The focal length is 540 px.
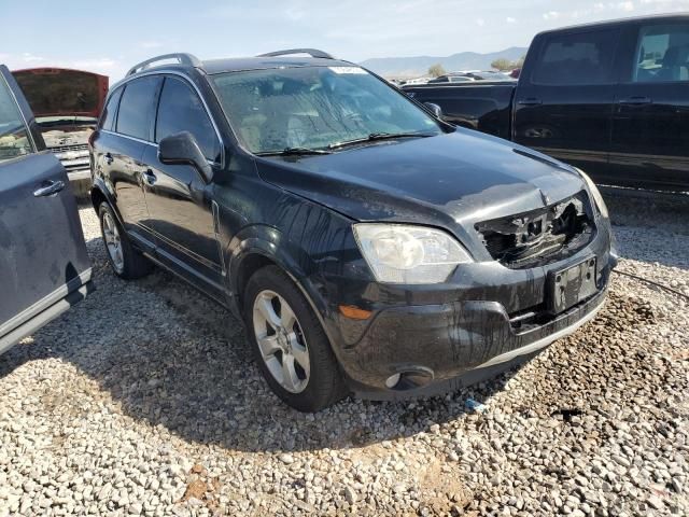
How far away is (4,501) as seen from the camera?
2379 millimetres

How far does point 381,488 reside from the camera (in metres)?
2.28

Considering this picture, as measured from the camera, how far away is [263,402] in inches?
115

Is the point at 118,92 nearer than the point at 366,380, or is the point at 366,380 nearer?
the point at 366,380

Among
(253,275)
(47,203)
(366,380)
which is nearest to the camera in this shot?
(366,380)

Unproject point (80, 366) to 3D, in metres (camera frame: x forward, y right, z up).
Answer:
(3.46, -1.70, -0.69)

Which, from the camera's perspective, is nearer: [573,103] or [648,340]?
[648,340]

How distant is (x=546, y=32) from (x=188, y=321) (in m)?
4.90

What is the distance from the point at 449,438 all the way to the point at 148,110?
311 cm

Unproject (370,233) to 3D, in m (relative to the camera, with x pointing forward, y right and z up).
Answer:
(2.23, 0.11, 0.10)

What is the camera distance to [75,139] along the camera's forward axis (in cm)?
762

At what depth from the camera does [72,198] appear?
3.51m

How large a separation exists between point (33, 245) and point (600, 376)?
3.28 m

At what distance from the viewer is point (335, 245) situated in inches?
89.4

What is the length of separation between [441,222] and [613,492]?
128cm

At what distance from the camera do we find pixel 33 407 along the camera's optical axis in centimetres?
306

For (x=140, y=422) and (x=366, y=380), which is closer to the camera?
(x=366, y=380)

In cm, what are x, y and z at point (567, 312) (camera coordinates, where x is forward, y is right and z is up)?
(248, 103, -25)

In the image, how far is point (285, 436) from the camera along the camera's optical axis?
2.64m

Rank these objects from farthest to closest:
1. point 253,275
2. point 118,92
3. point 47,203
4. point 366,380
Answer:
1. point 118,92
2. point 47,203
3. point 253,275
4. point 366,380

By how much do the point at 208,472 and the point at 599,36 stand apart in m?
5.46

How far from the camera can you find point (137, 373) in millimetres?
3309

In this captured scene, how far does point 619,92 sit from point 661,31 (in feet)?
2.04
